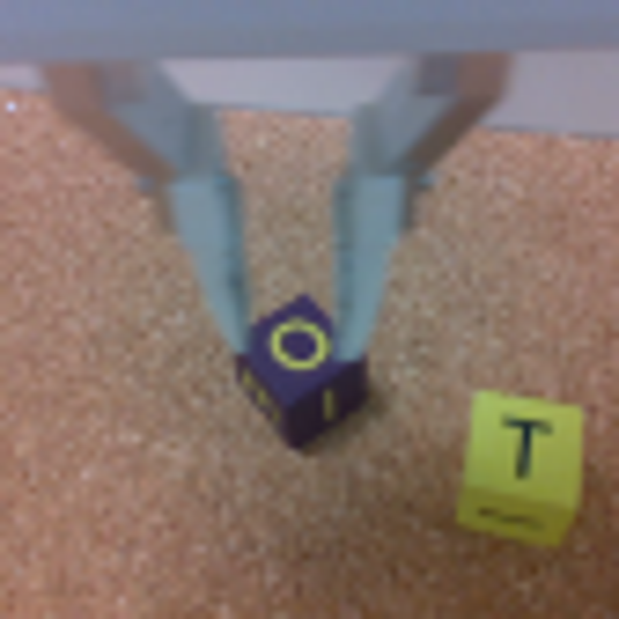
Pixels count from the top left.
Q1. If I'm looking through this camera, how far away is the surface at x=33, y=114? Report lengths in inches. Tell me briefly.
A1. Along the camera's viewing axis, the surface at x=33, y=114 is 15.8 in out.

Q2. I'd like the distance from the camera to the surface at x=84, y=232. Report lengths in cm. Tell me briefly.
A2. The distance from the camera to the surface at x=84, y=232 is 35.4 cm.

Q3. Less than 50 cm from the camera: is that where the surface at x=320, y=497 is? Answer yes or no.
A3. yes

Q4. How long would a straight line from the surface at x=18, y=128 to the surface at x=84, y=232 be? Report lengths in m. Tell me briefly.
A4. The estimated distance from the surface at x=84, y=232 to the surface at x=18, y=128 is 0.083 m.

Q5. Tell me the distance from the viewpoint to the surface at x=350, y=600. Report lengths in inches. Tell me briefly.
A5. From the lens, the surface at x=350, y=600 is about 10.1 in away.

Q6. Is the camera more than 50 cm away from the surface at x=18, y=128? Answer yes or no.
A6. no

